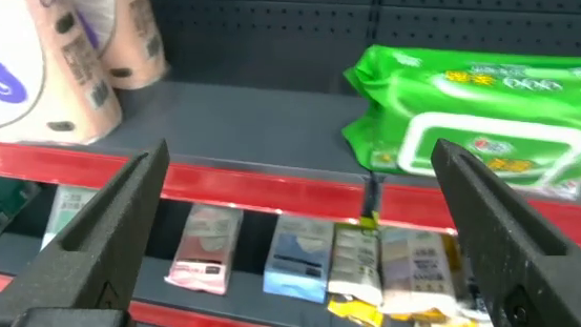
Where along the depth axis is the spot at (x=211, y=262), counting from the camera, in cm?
About 67.1cm from the camera.
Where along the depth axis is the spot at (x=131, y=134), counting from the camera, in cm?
About 37.0cm from the camera.
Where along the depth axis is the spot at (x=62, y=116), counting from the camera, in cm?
About 33.1cm from the camera.
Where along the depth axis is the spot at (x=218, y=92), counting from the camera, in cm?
About 43.1cm from the camera.
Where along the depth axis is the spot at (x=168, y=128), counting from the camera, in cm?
About 37.6cm from the camera.
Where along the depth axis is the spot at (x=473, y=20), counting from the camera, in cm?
About 49.1cm from the camera.
